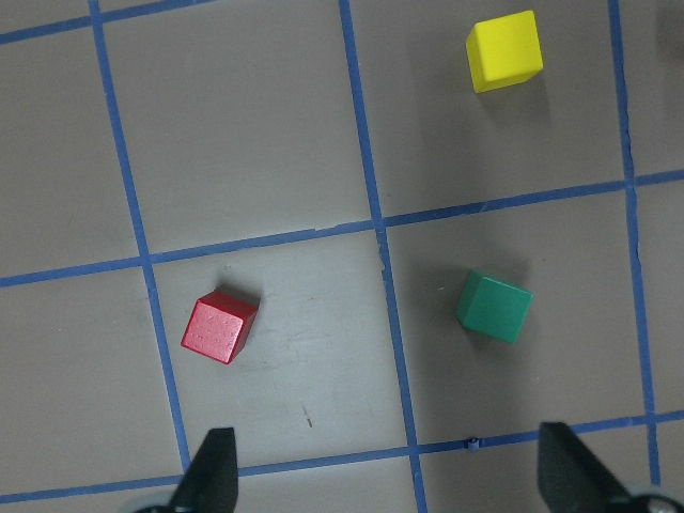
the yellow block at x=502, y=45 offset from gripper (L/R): 11.9 centimeters right.
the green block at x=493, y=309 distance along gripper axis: 28.3 centimeters.
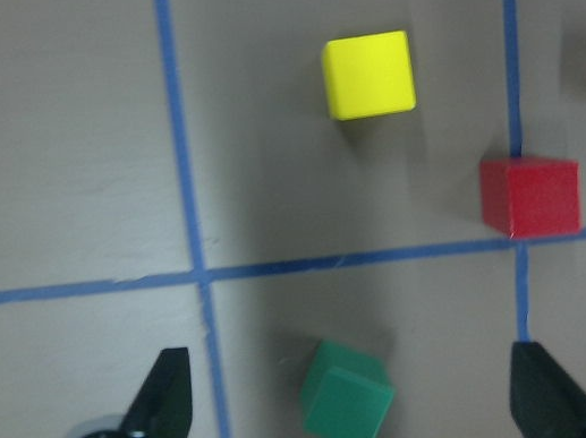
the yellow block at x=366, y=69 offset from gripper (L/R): 2.4 centimeters right.
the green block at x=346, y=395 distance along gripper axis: 18.1 centimeters.
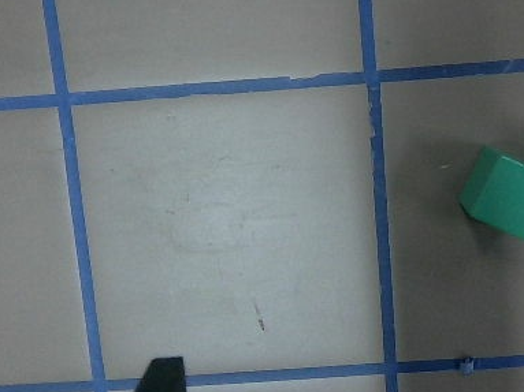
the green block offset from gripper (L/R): 11.4 centimeters right.
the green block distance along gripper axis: 28.7 centimeters.
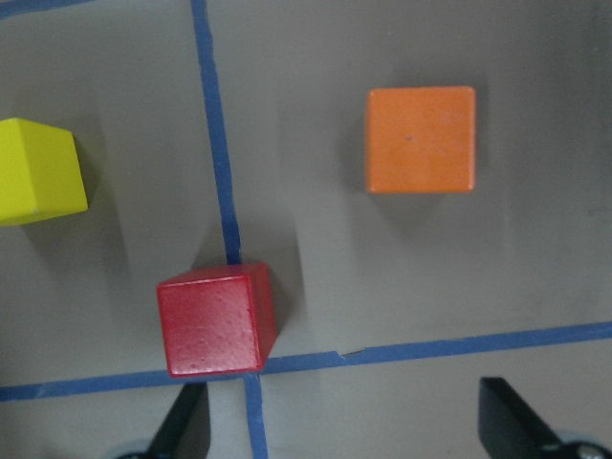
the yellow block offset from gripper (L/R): 15.2 centimeters left.
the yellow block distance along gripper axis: 8.2 centimeters.
